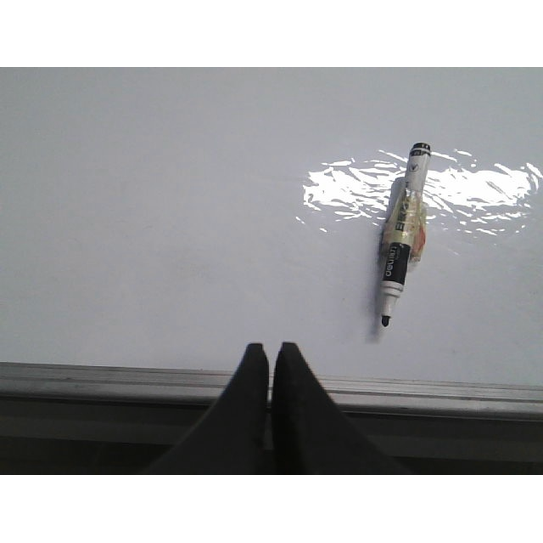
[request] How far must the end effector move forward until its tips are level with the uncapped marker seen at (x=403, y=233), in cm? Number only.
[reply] 18
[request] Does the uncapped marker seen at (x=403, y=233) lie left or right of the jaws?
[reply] right
